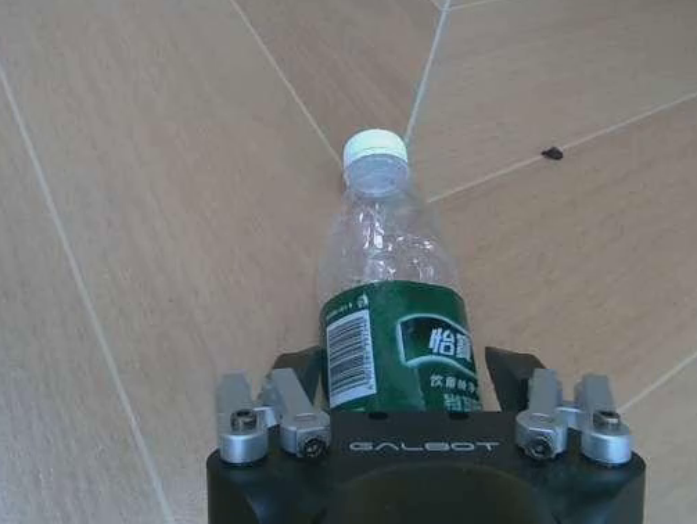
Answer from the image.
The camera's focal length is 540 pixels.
- Tell me how far into the scene the point at column 22, row 103 sits, measured from the camera. Spell it out.
- eleven inches
- Less than 4 inches between the lens and the point at column 669, row 404? True or false?
- false
- Judge whether the point at column 142, row 370 lies more than 4 inches away from the camera. True or false?
- true
- Give me the depth of the point at column 106, row 107. Spell it out.
- eleven inches
- Can you tell if the point at column 53, row 237 is more than 6.7 inches away from the camera? True or false?
- true
- What's the camera depth reading for the point at column 654, row 291? Spell it out.
- ten inches
